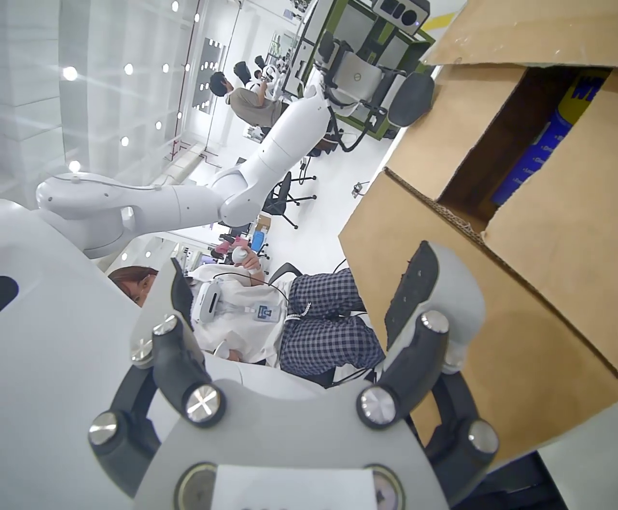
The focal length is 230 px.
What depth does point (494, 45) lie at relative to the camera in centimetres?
16.1

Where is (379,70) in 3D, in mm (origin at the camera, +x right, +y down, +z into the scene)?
(103, -220, 276)

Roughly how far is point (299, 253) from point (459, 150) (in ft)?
8.321

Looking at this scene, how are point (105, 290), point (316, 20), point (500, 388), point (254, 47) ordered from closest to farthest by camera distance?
point (500, 388), point (105, 290), point (316, 20), point (254, 47)

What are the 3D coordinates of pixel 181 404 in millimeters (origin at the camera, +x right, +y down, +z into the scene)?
(-30, 41, 57)

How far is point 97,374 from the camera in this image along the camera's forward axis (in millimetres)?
199

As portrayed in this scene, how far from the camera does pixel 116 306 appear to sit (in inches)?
10.16

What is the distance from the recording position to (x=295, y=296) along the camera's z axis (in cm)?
93.9

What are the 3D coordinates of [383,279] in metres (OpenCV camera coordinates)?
(0.091, 0.037, 0.245)

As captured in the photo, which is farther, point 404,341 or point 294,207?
point 294,207

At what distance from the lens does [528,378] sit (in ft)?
0.366

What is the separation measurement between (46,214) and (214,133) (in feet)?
18.650

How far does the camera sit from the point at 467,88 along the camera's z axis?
8.29 inches

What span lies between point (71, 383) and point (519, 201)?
374 millimetres

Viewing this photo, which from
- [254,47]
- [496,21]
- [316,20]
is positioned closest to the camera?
[496,21]

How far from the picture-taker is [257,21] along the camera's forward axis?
4550 mm

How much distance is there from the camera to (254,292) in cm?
91.5

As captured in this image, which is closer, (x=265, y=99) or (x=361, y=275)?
(x=361, y=275)

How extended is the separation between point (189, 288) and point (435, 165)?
249mm

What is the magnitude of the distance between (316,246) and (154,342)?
2.269 metres

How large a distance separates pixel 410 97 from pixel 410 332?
0.294 metres

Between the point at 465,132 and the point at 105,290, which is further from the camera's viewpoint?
the point at 105,290

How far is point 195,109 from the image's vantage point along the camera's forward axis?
201.73 inches
